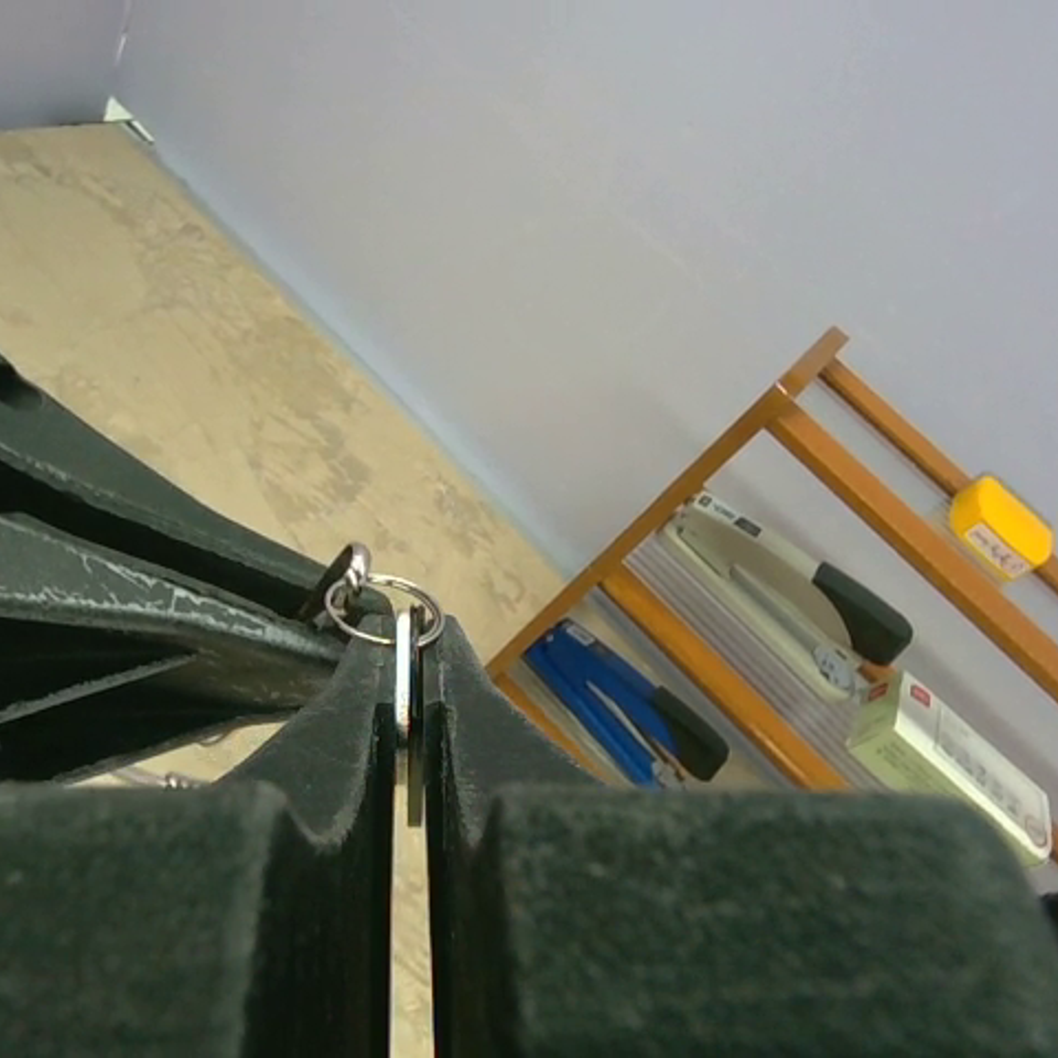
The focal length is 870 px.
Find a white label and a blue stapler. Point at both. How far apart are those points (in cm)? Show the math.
White label: pixel (992, 549), depth: about 39.5 cm
Blue stapler: pixel (640, 721), depth: about 59.6 cm
Offset across the image: about 16.4 cm
Depth offset = 59.6 - 39.5 = 20.1 cm
Straight-line distance = sqrt(offset across the image^2 + depth offset^2) = sqrt(16.4^2 + 20.1^2) = 25.9 cm
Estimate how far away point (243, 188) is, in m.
0.80
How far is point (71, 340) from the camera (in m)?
0.63
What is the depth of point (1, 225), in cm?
66.3
